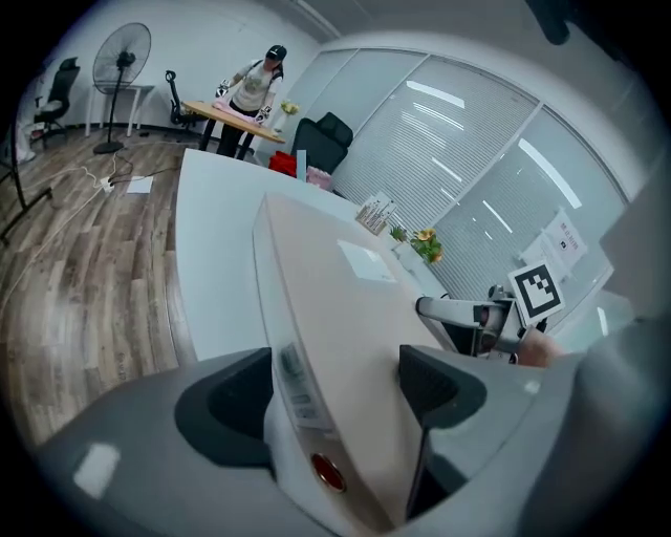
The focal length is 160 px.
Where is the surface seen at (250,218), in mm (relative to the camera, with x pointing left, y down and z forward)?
(124, -74, 202)

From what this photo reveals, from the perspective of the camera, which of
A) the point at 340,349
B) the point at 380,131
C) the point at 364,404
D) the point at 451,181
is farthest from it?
the point at 380,131

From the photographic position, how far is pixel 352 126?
1200 mm

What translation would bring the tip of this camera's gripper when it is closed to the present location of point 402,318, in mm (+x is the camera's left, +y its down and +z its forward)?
(-57, -6, 38)

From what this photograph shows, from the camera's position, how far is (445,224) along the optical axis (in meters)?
0.906

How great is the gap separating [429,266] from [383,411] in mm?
1124

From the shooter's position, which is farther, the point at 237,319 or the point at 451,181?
the point at 451,181

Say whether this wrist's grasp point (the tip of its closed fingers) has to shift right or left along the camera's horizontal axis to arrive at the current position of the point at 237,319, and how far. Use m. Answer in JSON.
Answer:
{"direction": "left", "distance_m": 0.088}

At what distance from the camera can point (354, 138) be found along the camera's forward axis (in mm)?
1212

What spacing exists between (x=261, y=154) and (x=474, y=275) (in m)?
3.459

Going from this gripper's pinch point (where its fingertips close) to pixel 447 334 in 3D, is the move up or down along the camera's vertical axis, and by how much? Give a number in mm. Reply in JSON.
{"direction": "down", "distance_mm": 37}

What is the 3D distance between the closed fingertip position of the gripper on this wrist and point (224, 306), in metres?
0.102

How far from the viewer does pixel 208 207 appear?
0.539ft

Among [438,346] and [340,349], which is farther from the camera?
[438,346]

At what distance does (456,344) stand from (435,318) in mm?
67

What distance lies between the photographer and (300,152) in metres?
0.846

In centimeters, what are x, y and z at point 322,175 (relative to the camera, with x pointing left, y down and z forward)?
(11.9, -77.0, 116.3)

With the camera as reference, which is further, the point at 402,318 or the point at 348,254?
the point at 348,254

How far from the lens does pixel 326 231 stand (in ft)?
0.577

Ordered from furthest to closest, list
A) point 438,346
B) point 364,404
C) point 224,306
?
point 438,346 > point 224,306 > point 364,404

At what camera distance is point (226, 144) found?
1.144m

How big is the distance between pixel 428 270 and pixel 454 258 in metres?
0.295

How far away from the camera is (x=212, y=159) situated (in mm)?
240

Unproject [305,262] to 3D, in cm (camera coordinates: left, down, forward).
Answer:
(2.4, -0.6, 11.6)

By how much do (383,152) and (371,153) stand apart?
106 mm

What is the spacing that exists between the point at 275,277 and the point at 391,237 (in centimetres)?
45.3

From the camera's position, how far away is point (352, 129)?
1207 mm
